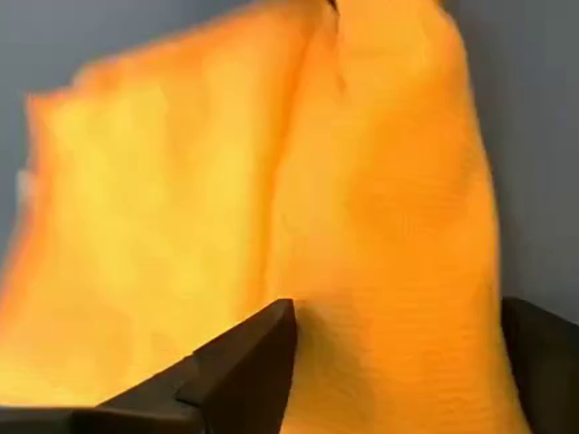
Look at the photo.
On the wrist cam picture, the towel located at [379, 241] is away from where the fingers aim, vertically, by 2 centimeters up.
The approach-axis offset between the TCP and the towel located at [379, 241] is 1 centimeter.
